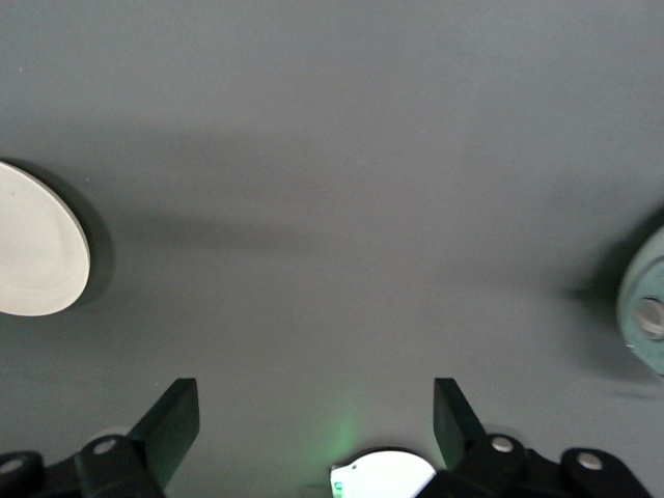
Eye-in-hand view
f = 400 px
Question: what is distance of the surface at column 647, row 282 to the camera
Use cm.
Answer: 39.0 cm

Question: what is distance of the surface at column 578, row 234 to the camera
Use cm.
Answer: 43.7 cm

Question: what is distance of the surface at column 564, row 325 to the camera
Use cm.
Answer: 49.6 cm

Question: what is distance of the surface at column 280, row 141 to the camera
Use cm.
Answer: 40.1 cm

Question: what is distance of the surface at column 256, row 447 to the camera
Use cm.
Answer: 63.0 cm

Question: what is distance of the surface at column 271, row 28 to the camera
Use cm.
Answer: 35.4 cm

